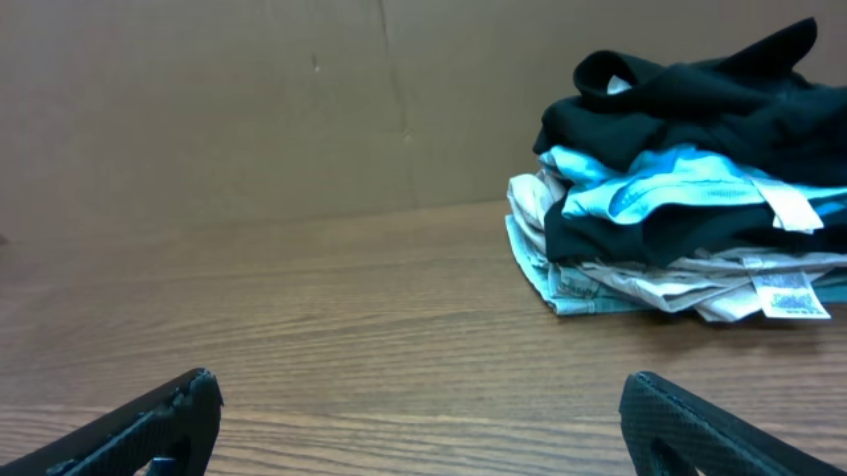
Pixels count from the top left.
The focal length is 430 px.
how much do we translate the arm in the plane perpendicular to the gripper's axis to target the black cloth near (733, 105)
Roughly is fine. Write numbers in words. two hundred twenty-one millimetres right, then thirty-one millimetres up
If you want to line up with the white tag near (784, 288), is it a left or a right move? right
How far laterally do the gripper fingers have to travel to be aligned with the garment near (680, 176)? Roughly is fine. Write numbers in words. one hundred eighty-four millimetres right
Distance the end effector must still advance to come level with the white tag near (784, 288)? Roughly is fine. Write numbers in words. one hundred eighty-eight millimetres
